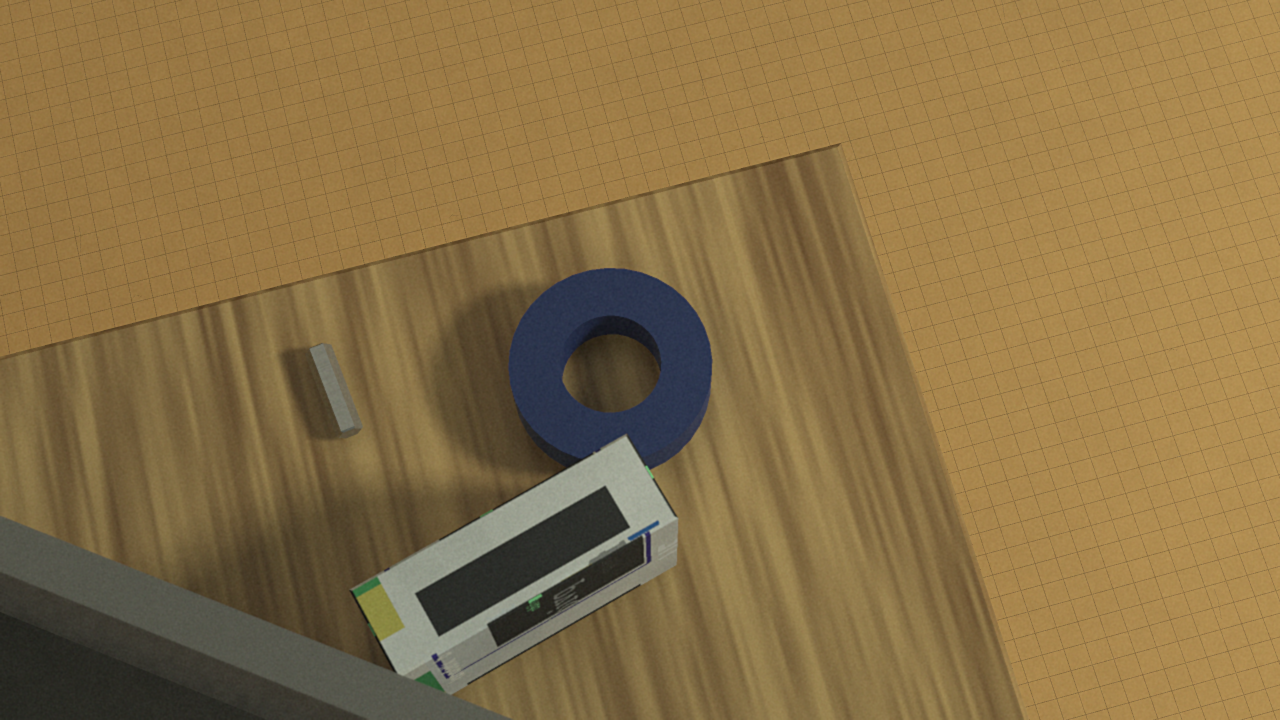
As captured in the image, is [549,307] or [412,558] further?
[549,307]

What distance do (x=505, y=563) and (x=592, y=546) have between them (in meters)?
0.025

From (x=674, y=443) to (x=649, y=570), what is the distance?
0.041 metres

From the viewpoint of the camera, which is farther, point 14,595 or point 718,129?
point 718,129

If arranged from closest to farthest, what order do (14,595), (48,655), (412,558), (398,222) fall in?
(14,595) → (412,558) → (48,655) → (398,222)

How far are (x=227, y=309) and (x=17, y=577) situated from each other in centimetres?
21.0

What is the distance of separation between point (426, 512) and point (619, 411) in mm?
69

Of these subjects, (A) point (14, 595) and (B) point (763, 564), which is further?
(B) point (763, 564)

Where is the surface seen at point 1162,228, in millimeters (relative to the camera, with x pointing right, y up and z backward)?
(348, 88, -1335)

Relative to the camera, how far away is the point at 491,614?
1.829 ft

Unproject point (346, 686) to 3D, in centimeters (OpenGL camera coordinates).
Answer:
(-6.6, -7.3, -44.8)

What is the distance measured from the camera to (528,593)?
559 mm

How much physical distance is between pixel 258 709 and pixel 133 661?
4.5 cm

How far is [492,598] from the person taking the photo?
559mm

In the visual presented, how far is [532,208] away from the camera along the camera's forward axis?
134.4 cm

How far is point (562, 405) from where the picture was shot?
0.625m

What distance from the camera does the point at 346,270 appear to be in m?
0.660

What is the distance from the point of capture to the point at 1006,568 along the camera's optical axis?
4.156ft

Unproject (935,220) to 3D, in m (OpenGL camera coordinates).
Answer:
(0.197, 0.093, -1.338)

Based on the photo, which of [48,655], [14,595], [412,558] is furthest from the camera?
[48,655]

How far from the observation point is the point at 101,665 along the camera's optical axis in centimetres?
61.8

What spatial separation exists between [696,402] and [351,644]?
0.131 metres

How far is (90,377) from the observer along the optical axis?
64.9 centimetres
